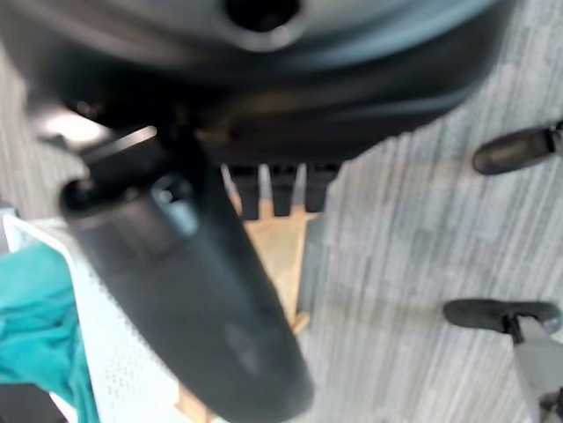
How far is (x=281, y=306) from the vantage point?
9.5 cm

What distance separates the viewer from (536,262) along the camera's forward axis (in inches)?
18.77

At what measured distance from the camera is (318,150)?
72 millimetres

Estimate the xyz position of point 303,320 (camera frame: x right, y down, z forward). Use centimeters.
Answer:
(7.2, 28.8, 76.9)

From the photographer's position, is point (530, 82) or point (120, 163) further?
point (530, 82)

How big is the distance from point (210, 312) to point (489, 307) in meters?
0.641

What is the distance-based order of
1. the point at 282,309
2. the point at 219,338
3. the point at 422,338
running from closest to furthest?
1. the point at 219,338
2. the point at 282,309
3. the point at 422,338

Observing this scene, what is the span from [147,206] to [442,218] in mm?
608

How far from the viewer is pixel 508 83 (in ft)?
1.467

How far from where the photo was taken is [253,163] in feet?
0.280

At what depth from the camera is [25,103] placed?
0.062 m

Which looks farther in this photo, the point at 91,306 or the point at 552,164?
the point at 552,164

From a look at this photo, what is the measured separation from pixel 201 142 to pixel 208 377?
70 millimetres

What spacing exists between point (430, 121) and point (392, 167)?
1.809 ft

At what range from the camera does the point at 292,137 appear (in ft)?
0.216

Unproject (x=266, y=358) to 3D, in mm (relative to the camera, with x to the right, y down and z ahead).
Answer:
(-4, 44, 85)

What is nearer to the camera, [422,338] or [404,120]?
[404,120]

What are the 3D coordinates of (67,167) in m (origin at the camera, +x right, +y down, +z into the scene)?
(-1.026, -0.259, 1.280)

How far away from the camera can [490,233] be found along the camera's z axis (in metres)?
0.506

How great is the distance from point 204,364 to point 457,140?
59.2 cm

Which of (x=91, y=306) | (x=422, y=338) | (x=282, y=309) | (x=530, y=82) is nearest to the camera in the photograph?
(x=282, y=309)

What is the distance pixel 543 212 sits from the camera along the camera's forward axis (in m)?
0.459

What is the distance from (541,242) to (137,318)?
0.646 meters
